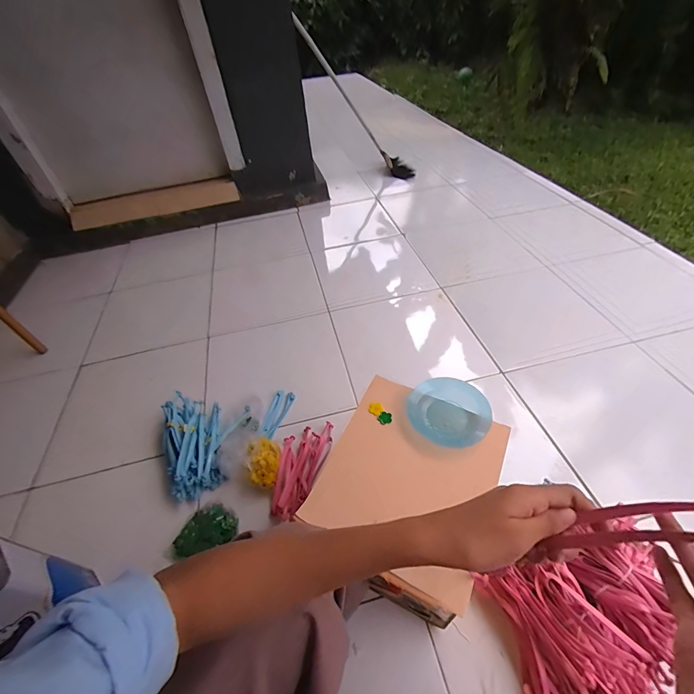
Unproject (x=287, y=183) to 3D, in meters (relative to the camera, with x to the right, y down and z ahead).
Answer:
(-0.267, -0.730, 1.570)

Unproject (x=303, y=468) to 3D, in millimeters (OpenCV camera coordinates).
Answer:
(-95, 267, 770)

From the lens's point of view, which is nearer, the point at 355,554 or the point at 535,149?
the point at 355,554

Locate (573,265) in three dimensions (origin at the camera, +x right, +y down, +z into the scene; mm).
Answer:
(762, -274, 1185)

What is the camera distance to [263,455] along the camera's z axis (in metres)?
0.738

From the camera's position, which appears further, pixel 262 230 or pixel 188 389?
pixel 262 230

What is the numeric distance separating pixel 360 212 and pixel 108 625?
1918 millimetres

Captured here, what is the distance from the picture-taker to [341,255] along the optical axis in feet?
6.813

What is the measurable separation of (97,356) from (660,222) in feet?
7.913

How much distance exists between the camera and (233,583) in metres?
0.264

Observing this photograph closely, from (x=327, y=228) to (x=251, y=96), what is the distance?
629 mm

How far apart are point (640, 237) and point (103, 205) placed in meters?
2.006

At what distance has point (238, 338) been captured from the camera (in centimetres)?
109.1

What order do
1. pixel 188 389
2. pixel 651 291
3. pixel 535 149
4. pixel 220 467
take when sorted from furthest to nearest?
pixel 535 149 → pixel 651 291 → pixel 188 389 → pixel 220 467

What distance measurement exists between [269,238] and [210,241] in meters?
0.240

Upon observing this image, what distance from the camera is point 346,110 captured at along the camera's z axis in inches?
66.83

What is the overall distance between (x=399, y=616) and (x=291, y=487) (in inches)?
11.71

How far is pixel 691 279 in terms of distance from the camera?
1.100 metres

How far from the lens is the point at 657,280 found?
1.120 metres

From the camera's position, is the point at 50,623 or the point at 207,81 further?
the point at 207,81

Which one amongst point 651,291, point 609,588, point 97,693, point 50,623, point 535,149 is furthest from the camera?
point 535,149

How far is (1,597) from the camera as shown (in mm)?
459

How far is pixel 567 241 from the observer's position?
126.5 centimetres
